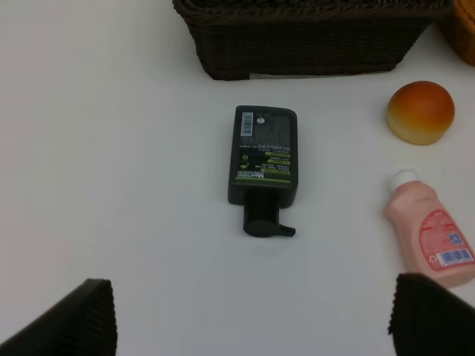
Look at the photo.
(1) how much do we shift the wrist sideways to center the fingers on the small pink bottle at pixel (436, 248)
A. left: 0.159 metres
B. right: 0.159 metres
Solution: B
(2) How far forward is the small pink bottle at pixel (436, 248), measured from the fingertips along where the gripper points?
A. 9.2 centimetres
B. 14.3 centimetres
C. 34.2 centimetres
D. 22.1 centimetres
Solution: D
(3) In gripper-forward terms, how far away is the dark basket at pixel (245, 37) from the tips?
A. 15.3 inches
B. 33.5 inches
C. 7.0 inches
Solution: A
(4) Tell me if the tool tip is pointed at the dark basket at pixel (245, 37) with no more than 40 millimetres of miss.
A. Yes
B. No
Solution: A
